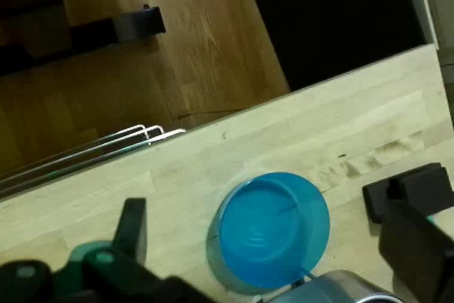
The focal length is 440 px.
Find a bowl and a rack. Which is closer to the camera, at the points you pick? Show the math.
Bowl: pixel (272, 232), depth ≈ 48.0 cm
Rack: pixel (320, 294), depth ≈ 40.8 cm
Comparison: 40.8 < 48.0
Closer to the camera: rack
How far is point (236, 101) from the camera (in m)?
1.411
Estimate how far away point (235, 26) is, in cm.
137.8
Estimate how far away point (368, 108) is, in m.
0.488
